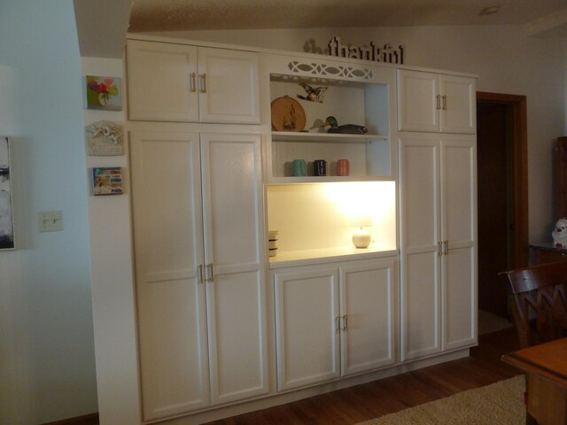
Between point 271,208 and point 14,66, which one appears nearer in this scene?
point 14,66

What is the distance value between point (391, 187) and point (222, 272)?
1312 mm

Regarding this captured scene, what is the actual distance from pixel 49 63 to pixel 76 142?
453mm

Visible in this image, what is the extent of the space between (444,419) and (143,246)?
195 cm

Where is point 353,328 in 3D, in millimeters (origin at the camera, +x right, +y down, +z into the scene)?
(463, 759, 2609)

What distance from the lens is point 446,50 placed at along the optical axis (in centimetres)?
334

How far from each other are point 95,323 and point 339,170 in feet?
5.75

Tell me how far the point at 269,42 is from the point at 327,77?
530 mm

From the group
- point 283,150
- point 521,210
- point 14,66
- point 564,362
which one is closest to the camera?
point 564,362

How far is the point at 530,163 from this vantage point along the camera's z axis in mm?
3750

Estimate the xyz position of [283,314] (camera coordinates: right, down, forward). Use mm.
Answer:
(3, 621, 2410)

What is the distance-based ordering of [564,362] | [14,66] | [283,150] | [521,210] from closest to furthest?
[564,362] → [14,66] → [283,150] → [521,210]

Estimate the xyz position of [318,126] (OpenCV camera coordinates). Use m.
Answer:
(0.25, -0.62, 2.85)

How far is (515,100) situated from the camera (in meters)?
3.63

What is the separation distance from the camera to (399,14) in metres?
2.89

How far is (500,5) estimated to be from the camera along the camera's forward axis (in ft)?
10.0

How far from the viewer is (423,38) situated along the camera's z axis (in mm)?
3238

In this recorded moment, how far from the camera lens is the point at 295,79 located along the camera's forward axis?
266 centimetres

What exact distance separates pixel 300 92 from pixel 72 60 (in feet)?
4.66

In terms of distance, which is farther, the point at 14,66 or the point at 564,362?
the point at 14,66

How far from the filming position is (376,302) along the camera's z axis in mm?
2670

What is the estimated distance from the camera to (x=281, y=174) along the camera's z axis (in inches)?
108

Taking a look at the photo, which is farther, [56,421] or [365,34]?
[365,34]
